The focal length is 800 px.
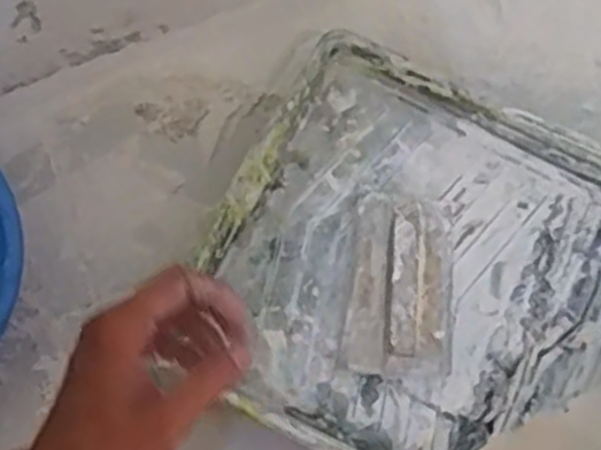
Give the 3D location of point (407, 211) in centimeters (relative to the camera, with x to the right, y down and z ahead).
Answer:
(7.5, -0.9, 56.0)

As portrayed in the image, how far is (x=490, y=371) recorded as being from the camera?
1.893 ft

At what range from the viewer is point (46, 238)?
25.08 inches

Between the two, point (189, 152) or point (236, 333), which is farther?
point (189, 152)

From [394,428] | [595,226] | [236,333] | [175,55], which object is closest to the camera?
[236,333]

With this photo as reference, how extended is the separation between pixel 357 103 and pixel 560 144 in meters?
0.153

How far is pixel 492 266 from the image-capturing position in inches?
23.25

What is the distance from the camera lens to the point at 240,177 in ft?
1.851

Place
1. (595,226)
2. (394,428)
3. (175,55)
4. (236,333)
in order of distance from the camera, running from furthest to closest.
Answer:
(175,55) > (595,226) > (394,428) > (236,333)

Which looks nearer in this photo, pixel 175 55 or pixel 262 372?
pixel 262 372

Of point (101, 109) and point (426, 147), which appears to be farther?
point (101, 109)

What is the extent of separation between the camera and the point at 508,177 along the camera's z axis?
605 mm

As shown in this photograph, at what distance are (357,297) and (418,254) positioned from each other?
53mm

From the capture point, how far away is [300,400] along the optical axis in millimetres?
557

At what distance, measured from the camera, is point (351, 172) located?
1.975 ft

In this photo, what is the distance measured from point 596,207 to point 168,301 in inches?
14.21

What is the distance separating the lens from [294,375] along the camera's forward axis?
21.97 inches

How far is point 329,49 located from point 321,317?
0.658 feet

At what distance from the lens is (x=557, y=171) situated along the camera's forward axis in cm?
61.0

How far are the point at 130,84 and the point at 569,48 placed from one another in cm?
37.2

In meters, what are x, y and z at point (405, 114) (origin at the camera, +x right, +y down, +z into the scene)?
(0.081, -0.086, 0.618)

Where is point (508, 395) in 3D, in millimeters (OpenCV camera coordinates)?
(152, 125, 582)
